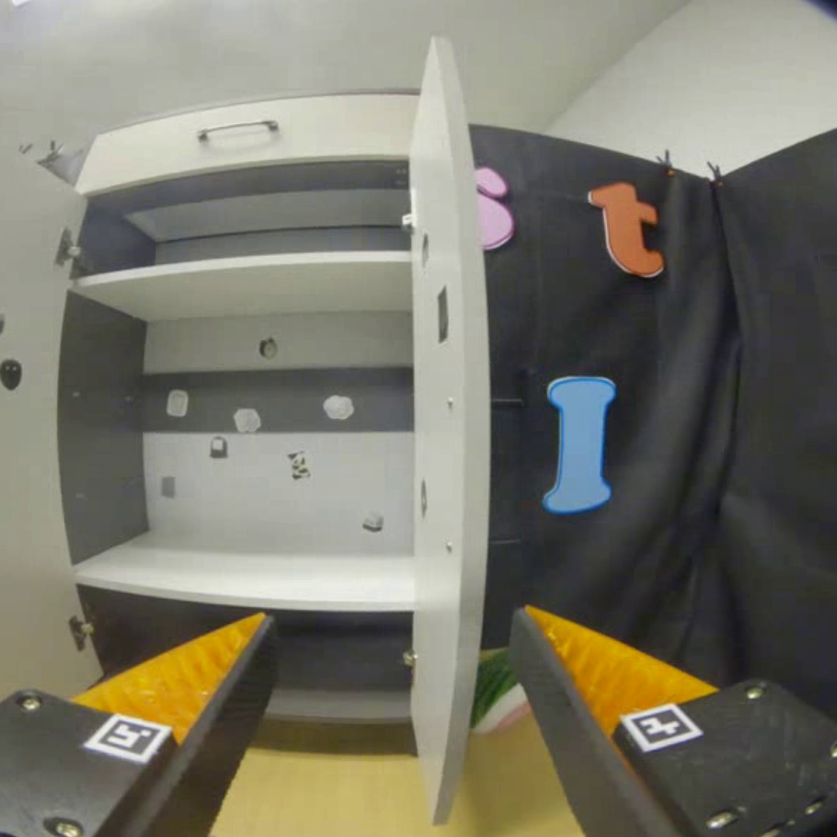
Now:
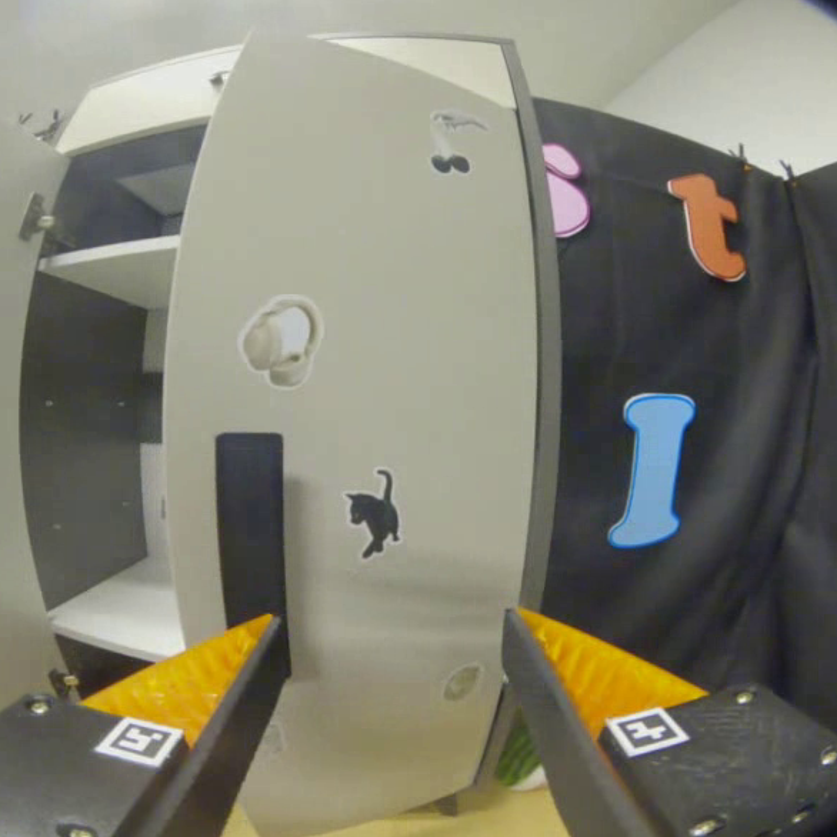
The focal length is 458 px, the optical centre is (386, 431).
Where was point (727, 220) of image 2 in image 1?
[646, 222]
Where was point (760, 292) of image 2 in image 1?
[679, 284]
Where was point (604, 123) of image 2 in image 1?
[536, 144]
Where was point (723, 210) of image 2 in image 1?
[642, 214]
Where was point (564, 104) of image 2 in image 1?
[501, 129]
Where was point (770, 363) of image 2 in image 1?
[699, 342]
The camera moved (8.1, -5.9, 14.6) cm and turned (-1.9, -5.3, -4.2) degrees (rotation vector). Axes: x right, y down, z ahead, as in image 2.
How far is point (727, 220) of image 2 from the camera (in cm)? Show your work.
Match in image 1: (646, 222)
Lens distortion: too large to triangulate
Estimated depth ~ 65.8 cm
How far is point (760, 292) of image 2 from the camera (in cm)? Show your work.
Match in image 1: (679, 284)
Lens distortion: too large to triangulate
Estimated depth ~ 67.1 cm
